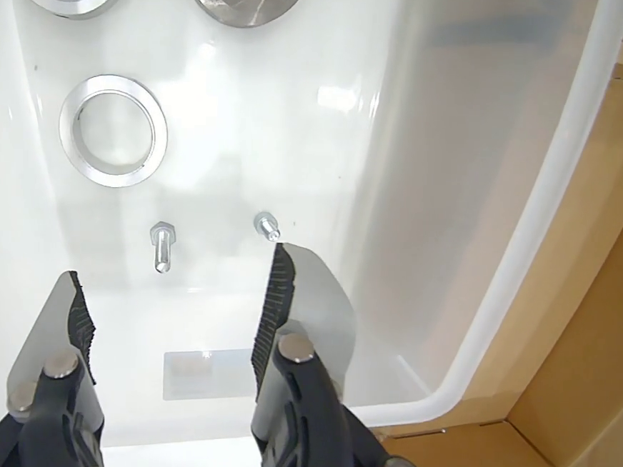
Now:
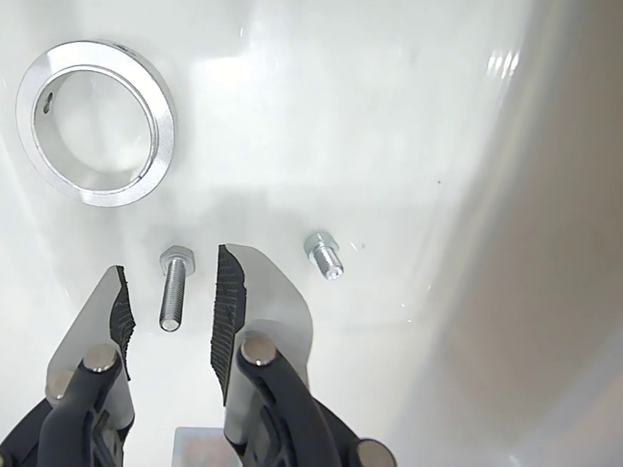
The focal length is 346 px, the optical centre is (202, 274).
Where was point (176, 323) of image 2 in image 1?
[166, 269]
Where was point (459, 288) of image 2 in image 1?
[361, 252]
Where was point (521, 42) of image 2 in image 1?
[380, 88]
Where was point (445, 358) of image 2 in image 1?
[356, 305]
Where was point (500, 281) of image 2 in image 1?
[382, 240]
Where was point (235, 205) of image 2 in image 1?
[205, 190]
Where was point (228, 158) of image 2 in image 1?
[200, 156]
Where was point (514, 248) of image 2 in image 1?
[388, 217]
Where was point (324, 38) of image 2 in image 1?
[261, 82]
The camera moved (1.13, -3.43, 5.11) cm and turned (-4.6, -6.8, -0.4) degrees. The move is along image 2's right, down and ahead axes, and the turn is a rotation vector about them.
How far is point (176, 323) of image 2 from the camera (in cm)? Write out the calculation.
Match in image 1: (166, 269)
Lens distortion: small
Without the rotation = (166, 269) rotated by (4.6, 6.8, 0.4) degrees = (207, 241)
Shift in y = 241 - 323 = -82 px
Pixels from centre = 241 - 274 = -33 px
Depth = (focal length * move down - pixels from centre * move ahead) / shift = (346 * (-3.43) - (-33) * 5.11) / (-82) = (-1186.78 - (-168.63)) / (-82) = -1018.15 / (-82) = 12.4 cm
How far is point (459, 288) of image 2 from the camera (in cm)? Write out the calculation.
Match in image 1: (361, 252)
Lens distortion: too large to triangulate
Depth: about 13.9 cm
